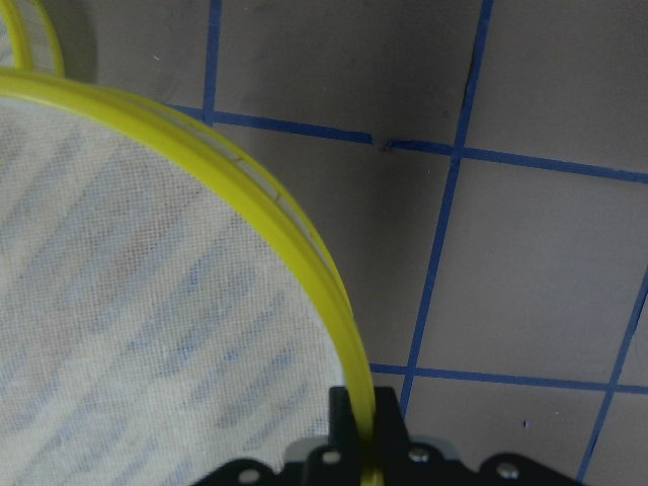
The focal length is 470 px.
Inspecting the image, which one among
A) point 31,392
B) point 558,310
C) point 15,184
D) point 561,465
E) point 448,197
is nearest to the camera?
point 15,184

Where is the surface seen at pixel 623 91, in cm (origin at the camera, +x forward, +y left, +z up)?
(44.4, -28.0, 14.2)

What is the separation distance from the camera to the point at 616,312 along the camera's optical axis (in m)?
0.508

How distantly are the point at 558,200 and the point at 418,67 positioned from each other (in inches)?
7.66

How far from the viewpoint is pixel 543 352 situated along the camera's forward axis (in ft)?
1.688

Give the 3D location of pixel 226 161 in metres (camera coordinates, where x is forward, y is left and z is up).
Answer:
(0.119, 0.026, 0.020)

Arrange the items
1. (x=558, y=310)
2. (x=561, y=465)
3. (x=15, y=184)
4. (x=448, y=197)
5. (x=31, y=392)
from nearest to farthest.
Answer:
(x=15, y=184)
(x=31, y=392)
(x=448, y=197)
(x=558, y=310)
(x=561, y=465)

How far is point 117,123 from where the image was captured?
115mm

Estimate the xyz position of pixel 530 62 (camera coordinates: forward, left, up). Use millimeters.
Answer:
(431, -185, 164)

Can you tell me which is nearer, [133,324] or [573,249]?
[133,324]

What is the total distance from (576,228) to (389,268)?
0.645 ft

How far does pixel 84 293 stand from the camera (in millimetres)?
156

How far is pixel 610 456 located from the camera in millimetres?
561

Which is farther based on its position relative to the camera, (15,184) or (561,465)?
(561,465)

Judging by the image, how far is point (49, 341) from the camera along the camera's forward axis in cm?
16.1

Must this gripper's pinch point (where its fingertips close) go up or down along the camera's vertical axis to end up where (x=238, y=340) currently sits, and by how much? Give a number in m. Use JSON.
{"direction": "up", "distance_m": 0.026}

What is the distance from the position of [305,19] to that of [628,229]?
0.384 m

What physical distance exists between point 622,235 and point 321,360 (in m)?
0.451

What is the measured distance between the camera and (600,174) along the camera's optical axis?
465 mm

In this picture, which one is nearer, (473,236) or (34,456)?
(34,456)

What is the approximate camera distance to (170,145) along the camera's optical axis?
0.115 meters

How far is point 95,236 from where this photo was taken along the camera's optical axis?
15.0 centimetres

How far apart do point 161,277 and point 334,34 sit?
0.329 metres

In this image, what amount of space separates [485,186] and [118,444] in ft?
1.280

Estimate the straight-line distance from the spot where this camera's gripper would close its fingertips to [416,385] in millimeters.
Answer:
377

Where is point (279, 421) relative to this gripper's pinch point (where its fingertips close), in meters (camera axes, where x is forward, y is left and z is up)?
(0.005, 0.028, -0.004)

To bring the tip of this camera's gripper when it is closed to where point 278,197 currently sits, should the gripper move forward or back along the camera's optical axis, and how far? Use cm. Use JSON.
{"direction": "back", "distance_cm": 3.0}
